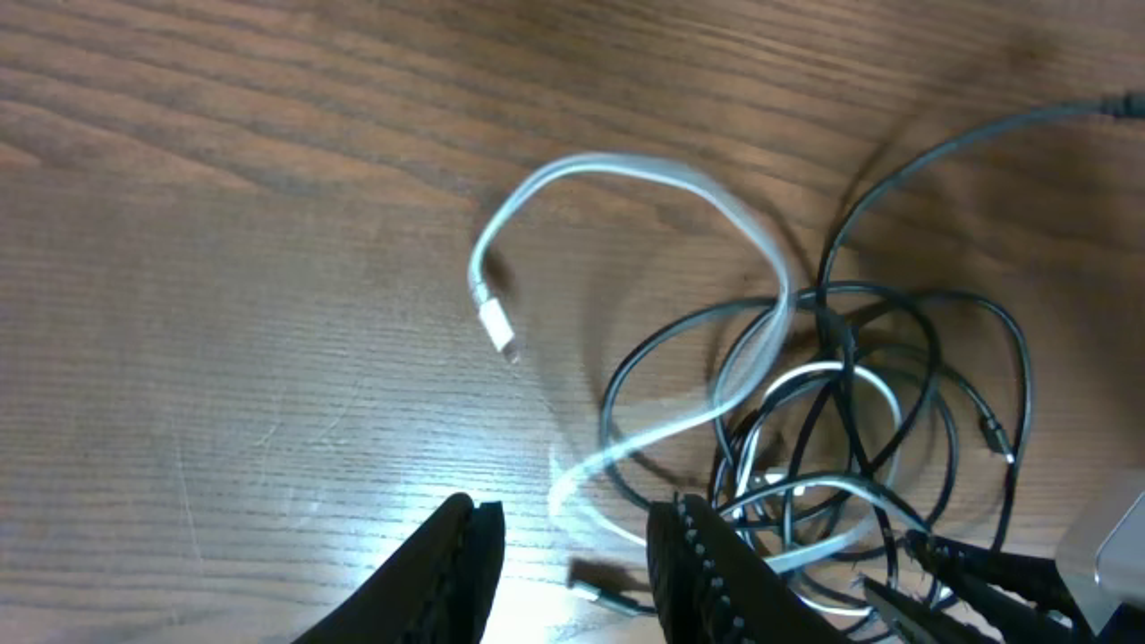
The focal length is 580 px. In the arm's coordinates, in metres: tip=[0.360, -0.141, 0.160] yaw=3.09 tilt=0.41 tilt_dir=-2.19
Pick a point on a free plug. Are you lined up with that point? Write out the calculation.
Free plug: at (496, 326)
Where the gripper would land: (487, 356)
Gap right in the image: about 0.004 m
Gap up in the image: about 0.013 m
Image right, in the arm's axes = (cos(yaw), sin(yaw)) = (cos(3.09), sin(3.09)) = (-0.999, 0.052)
Image up, in the arm's axes = (-sin(yaw), cos(yaw)) = (-0.052, -0.999)
Move = gap right * image right + gap up * image up = 0.004 * (-0.999, 0.052) + 0.013 * (-0.052, -0.999) = (-0.005, -0.013) m
New position = tip + move = (0.360, -0.141) + (-0.005, -0.013) = (0.355, -0.154) m
Distance to move = sqrt((-0.005)^2 + (-0.013)^2) = 0.014 m
Lined up (within 0.02 m)? 0.014 < 0.02, so yes
